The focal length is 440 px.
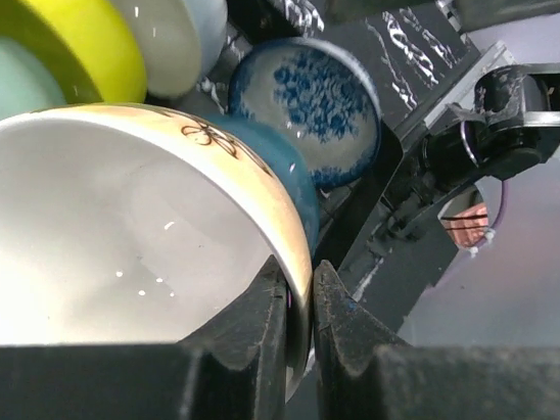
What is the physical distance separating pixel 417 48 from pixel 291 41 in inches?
11.66

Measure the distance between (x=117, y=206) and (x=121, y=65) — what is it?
0.107m

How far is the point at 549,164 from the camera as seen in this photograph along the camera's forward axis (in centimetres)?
62.1

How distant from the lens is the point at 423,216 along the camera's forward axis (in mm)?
442

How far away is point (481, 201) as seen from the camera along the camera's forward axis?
50.9cm

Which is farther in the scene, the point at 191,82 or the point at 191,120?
the point at 191,82

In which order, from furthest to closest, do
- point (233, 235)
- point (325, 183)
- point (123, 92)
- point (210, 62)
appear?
point (325, 183) > point (210, 62) > point (123, 92) > point (233, 235)

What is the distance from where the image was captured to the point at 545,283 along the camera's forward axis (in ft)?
1.738

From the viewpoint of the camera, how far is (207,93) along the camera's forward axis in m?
0.367

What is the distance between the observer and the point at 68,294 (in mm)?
156

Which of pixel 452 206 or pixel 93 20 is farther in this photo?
pixel 452 206

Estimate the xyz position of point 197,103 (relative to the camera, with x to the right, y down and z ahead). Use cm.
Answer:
(-6.5, -8.5, 35.9)

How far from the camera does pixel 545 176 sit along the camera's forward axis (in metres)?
0.603

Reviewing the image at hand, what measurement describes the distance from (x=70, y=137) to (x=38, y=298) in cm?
6.0

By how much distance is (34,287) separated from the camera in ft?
0.492

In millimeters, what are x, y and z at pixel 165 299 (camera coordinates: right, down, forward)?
(-42, 33, 165)

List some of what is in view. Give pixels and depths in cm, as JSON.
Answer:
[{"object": "beige bowl", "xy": [118, 222], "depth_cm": 15.6}]

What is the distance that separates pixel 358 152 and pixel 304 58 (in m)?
0.081
